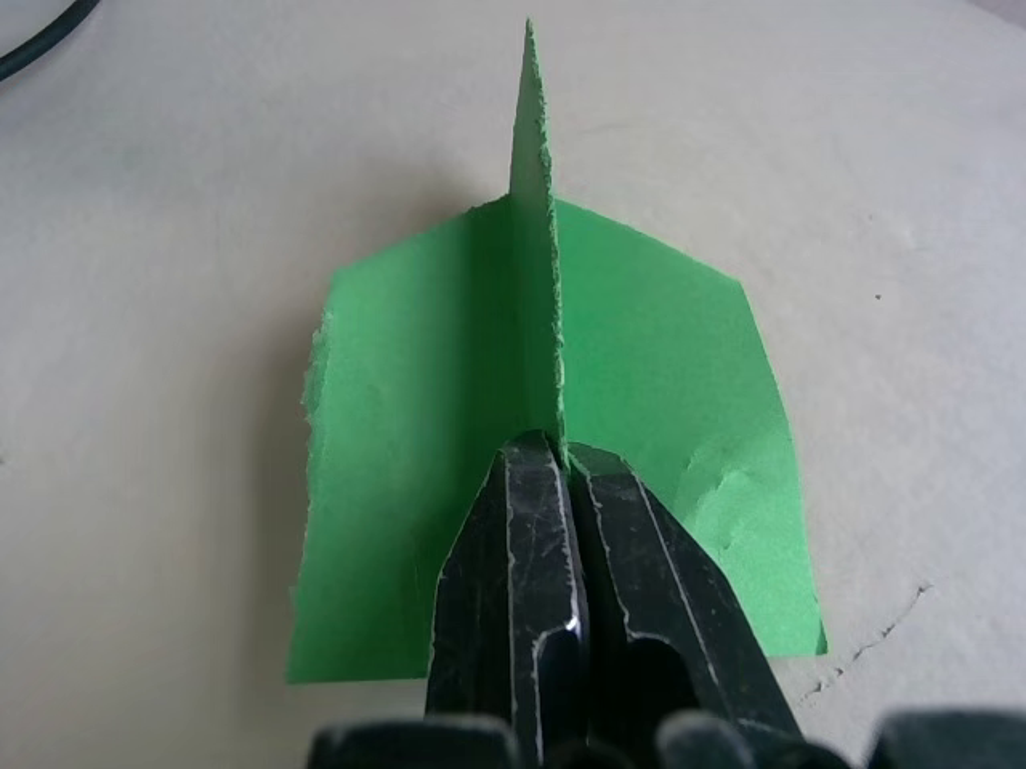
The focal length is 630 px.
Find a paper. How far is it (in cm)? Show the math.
Position in the image: (446, 340)
Edge pixels: (311, 361), (756, 334)
Span in pixels = √((756 - 311)² + (361 - 334)²) = 446 px
Physical span ≈ 8.5 cm
Distance = focal length · physical span / span in pixels = 630 · 8.5 / 446 = 12.0 cm
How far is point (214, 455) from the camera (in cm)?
12.7
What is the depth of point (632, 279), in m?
0.132
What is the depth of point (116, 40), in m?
0.219
